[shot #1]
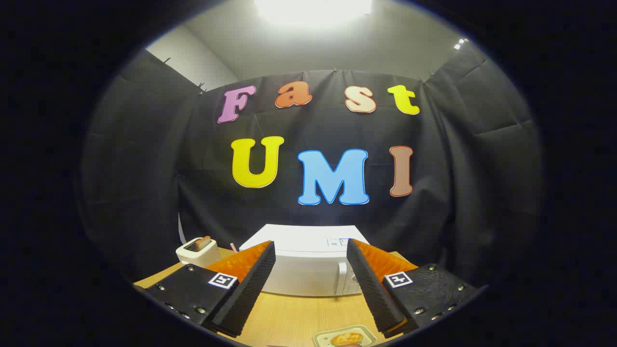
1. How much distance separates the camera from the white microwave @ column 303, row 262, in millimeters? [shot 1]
About 371 mm.
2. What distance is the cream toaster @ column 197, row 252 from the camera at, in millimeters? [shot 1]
425 mm from the camera.
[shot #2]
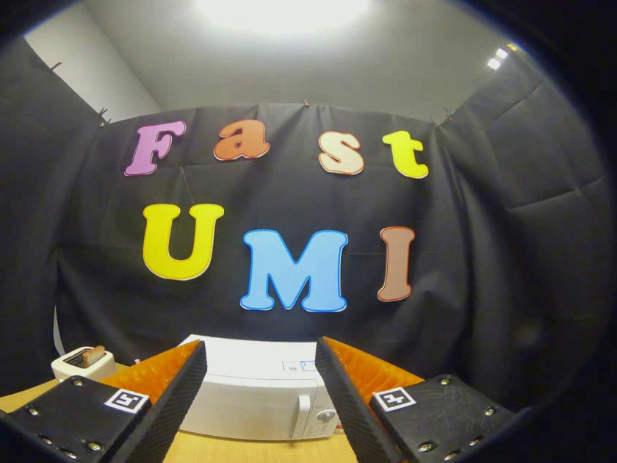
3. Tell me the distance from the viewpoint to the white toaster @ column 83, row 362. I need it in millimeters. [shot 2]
Somewhere near 304 mm.
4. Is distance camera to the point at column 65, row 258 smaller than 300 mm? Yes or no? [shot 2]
no
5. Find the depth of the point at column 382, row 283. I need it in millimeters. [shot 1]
It's about 70 mm away.
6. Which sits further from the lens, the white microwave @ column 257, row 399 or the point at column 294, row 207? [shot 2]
The point at column 294, row 207 sits farther back.
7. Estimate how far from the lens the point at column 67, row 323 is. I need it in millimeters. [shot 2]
Roughly 538 mm.
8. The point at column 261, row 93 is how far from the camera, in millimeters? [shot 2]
The camera is 1870 mm from the point at column 261, row 93.
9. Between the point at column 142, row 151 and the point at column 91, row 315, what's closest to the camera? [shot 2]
The point at column 91, row 315.
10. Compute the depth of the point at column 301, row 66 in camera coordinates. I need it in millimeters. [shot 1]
Somewhere near 1563 mm.
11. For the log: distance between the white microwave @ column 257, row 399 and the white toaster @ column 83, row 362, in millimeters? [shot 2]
Somewhere around 470 mm.
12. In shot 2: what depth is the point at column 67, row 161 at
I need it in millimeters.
It's about 607 mm away.
